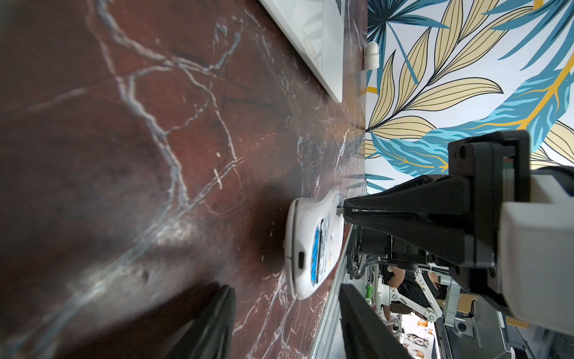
Tell me how far the end effector's fingertips are from the receiver at (306, 224).
(a) 1.3 in
(b) 0.7 in

(a)

